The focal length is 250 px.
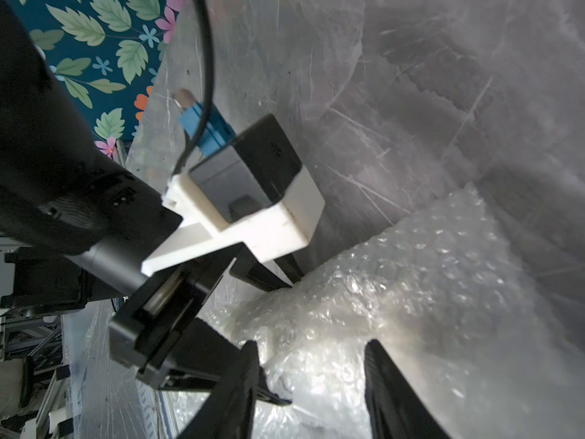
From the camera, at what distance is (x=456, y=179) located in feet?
0.472

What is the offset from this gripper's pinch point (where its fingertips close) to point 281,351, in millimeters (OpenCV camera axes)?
(-10, 28, 58)

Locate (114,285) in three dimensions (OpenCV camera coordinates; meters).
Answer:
(-0.102, 0.035, 0.146)

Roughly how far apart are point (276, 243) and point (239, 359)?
0.040 m

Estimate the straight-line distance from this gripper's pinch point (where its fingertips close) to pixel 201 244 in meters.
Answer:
0.058

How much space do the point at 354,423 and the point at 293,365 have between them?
0.041 meters

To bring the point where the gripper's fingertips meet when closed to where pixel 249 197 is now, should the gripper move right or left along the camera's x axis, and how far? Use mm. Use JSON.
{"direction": "left", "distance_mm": 19}

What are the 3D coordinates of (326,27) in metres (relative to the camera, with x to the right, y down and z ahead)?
(0.031, -0.159, 0.214)

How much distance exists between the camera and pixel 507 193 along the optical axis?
0.129m

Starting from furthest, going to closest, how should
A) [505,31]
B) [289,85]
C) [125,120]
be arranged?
[125,120] → [289,85] → [505,31]

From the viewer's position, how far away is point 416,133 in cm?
16.0

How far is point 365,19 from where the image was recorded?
19.1 cm

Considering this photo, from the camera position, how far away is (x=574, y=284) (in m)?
0.111

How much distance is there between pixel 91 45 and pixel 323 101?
0.519 m

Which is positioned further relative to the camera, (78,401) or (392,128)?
(78,401)

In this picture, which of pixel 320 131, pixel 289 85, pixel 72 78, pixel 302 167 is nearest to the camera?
pixel 302 167

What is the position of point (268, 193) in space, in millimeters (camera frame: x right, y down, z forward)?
(-8, -8, 84)

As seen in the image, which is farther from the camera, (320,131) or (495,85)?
(320,131)

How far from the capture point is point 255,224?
91 mm

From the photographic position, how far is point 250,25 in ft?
0.939

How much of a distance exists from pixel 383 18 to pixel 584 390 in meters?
0.235

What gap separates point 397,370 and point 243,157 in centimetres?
7.8

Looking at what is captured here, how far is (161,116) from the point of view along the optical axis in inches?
17.11

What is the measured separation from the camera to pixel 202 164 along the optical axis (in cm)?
8.6

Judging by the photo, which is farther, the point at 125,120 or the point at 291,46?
the point at 125,120

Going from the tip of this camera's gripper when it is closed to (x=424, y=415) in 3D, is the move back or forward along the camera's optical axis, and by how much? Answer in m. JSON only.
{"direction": "back", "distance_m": 0.038}

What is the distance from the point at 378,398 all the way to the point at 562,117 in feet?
0.505
